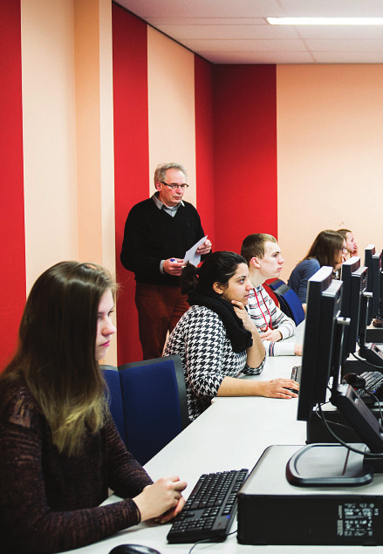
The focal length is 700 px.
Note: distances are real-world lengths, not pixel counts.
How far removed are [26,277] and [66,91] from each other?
1.25 meters

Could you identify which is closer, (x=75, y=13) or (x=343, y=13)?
(x=75, y=13)

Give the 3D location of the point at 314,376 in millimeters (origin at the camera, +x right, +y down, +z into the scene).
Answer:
(253, 205, 1444)

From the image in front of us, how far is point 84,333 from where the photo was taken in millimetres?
1530

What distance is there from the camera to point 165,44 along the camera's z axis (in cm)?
572

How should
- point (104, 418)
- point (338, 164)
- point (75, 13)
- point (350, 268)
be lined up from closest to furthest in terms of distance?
1. point (104, 418)
2. point (350, 268)
3. point (75, 13)
4. point (338, 164)

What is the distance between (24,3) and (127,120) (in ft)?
4.74

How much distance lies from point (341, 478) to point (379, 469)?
0.34 feet

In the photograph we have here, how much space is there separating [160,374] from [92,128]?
2.37 meters

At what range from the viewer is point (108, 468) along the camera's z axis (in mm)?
1782

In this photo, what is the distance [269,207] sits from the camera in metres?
7.23

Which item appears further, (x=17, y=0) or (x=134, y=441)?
(x=17, y=0)

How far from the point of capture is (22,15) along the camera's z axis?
11.8 feet

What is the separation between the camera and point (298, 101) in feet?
23.4

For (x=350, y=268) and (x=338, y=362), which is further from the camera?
(x=350, y=268)

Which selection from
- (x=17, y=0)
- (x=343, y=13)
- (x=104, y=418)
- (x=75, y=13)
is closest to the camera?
(x=104, y=418)

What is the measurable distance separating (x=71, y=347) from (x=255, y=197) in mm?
5874

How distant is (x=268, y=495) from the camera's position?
138 cm

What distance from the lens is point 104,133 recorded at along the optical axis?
4404 mm

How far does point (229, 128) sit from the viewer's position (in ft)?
23.7

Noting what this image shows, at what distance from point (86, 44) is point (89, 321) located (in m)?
3.17

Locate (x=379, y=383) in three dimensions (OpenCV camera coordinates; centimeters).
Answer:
(60, 34, 223)

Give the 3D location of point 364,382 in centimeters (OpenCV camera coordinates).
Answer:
(53, 32, 214)
